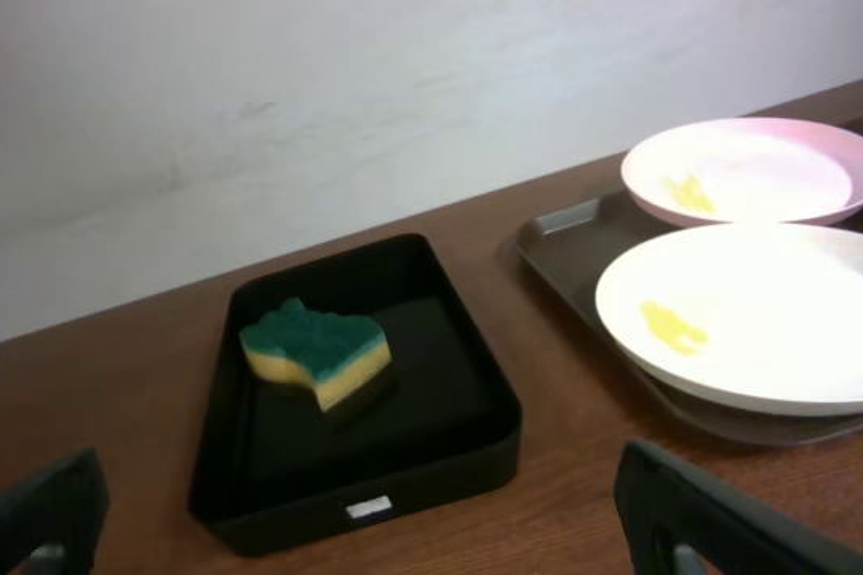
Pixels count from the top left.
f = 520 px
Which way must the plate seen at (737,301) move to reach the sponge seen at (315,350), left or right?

left

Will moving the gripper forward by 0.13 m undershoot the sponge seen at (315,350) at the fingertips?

yes

